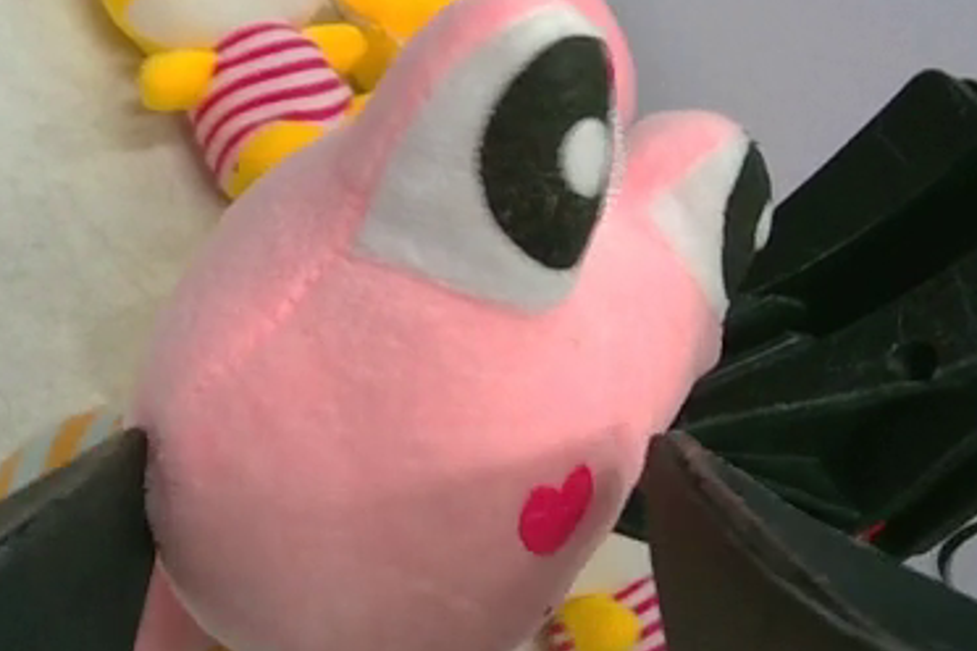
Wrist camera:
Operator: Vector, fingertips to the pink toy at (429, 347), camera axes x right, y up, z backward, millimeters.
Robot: (3, 15, 18)
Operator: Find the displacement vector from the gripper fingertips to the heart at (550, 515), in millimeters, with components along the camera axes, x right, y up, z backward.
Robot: (20, -8, 7)
